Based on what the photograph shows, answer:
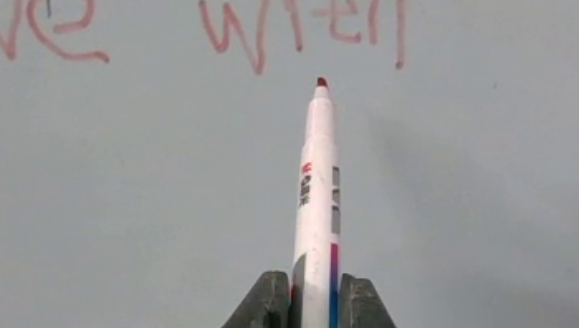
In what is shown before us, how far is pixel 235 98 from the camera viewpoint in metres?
0.262

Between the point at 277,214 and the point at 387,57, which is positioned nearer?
the point at 387,57

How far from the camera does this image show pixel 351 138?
0.267 metres

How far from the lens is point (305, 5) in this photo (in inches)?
9.73

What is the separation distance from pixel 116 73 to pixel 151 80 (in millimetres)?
12

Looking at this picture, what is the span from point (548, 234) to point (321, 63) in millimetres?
117

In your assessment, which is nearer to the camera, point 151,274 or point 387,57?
point 387,57

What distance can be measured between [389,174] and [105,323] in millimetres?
136

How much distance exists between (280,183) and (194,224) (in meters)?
0.038

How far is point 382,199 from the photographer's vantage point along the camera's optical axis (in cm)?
27.8

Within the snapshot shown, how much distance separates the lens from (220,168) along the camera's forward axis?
0.273m

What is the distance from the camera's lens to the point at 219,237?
28.6cm

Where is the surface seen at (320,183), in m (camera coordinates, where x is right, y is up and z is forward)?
(0.007, -0.005, 0.169)

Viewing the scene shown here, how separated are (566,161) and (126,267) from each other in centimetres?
17.9

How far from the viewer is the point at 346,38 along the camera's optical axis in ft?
0.824

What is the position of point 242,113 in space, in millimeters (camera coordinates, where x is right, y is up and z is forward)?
(-16, 18, 264)

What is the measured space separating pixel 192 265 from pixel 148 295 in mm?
24

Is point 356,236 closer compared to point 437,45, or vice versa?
point 437,45

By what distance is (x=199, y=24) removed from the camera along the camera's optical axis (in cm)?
25.1

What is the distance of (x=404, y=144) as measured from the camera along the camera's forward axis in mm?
268

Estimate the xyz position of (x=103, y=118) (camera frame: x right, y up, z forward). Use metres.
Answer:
(-0.066, 0.016, 0.266)
